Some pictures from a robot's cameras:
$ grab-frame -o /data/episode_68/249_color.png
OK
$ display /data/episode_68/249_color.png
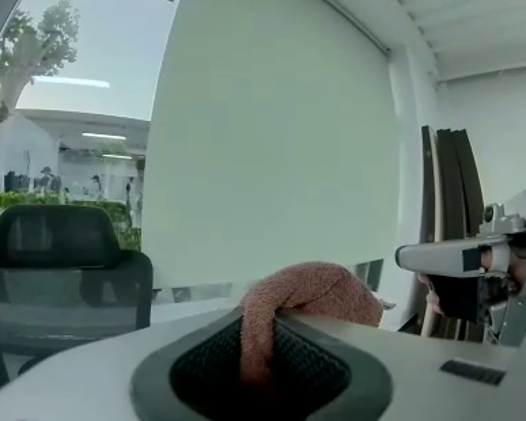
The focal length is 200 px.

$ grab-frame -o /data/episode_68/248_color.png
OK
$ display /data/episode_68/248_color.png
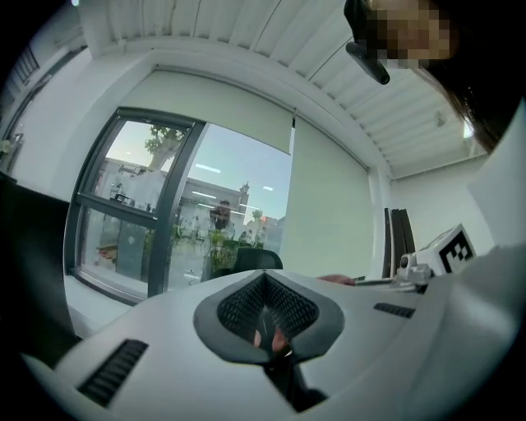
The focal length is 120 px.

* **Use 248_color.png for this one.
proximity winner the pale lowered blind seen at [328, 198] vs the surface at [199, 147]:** The surface at [199, 147].
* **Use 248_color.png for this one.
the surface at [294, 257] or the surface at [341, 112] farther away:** The surface at [341, 112].
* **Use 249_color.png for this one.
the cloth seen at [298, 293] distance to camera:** 0.11 m.
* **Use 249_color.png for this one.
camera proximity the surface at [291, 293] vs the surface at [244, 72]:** The surface at [291, 293].
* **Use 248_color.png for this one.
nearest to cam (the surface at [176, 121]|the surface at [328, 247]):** The surface at [176, 121].
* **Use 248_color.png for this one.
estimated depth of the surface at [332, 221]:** 1.23 m.
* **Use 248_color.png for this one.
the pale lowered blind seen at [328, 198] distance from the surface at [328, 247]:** 0.52 m.
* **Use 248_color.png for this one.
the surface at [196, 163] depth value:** 0.83 m.
